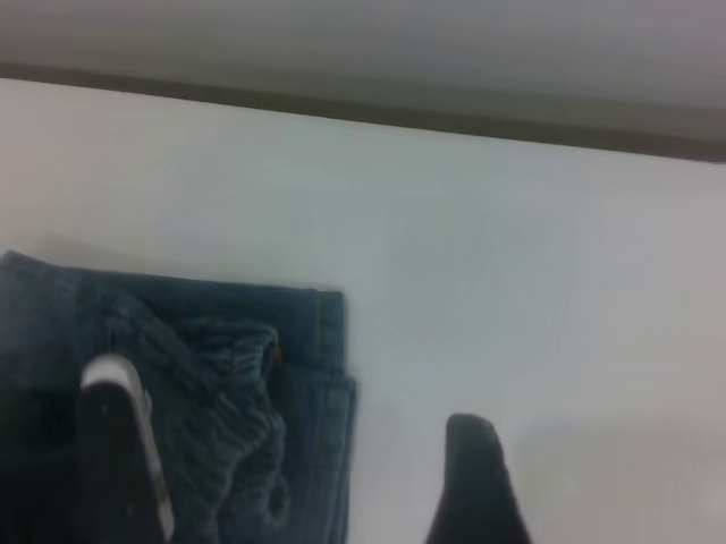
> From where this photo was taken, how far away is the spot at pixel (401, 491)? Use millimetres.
Around 449 mm.
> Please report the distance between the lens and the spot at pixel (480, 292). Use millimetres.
Looks like 481 mm.
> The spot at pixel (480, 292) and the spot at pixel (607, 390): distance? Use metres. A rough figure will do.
Roughly 0.10 m.
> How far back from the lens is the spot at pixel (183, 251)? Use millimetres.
511 mm.
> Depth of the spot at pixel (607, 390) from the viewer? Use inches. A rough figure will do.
About 18 in from the camera.
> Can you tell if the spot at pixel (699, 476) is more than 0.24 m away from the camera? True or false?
true
